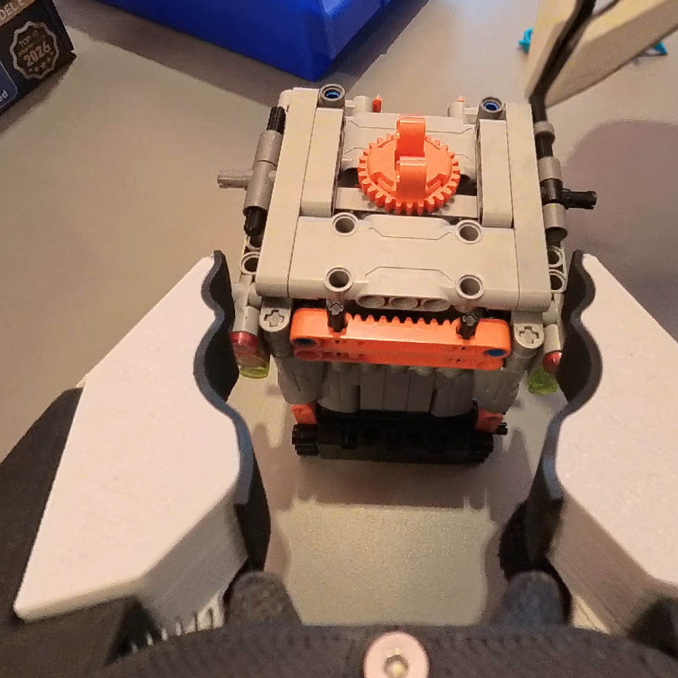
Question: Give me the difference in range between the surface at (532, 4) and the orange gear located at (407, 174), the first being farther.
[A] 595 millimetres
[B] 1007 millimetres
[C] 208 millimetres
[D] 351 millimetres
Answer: C

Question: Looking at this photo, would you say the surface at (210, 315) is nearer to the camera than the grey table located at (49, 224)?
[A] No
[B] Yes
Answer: B

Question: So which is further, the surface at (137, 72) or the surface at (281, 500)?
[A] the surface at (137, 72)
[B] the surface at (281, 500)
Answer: A

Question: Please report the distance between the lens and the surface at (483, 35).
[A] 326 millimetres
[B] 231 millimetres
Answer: A

